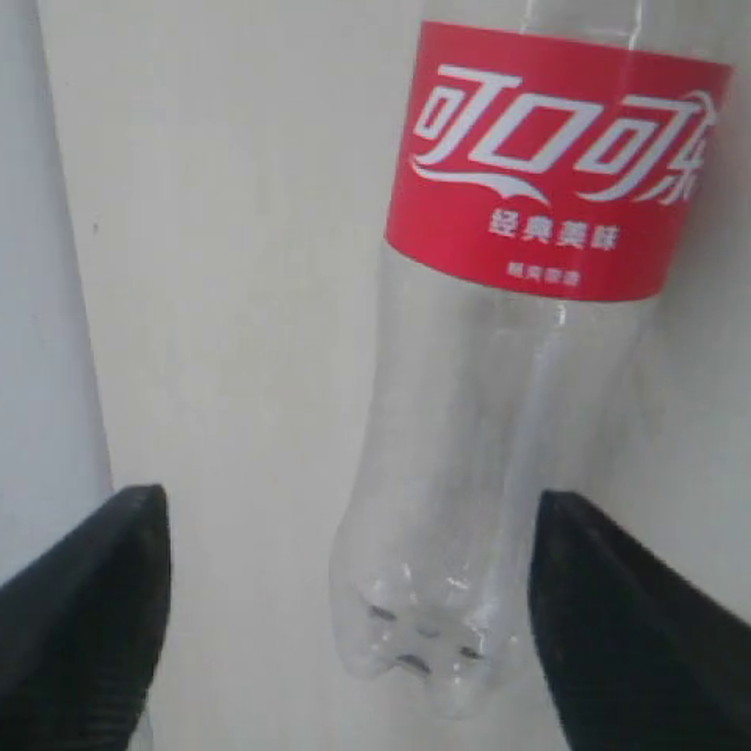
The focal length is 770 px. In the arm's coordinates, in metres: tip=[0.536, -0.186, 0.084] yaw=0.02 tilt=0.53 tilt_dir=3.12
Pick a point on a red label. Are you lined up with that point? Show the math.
Red label: pixel (553, 155)
Going straight down, the gripper lands at: (535, 367)
Error right in the picture ≈ 0.011 m
Error up in the picture ≈ 0.056 m
Picture right, in the arm's axes = (cos(yaw), sin(yaw)) = (cos(0.02), sin(0.02)) = (1.000, 0.020)
Picture up, in the arm's axes = (-sin(yaw), cos(yaw)) = (-0.020, 1.000)
Move = error right × picture right + error up × picture up = 0.011 × (1.000, 0.020) + 0.056 × (-0.020, 1.000) = (0.010, 0.056) m
Goal = tip + move = (0.536, -0.186) + (0.010, 0.056) = (0.546, -0.130) m
Distance to move = √(0.010² + 0.056²) = 0.057 m
Lined up (within 0.02 m)? 0.057 ≥ 0.02, so no
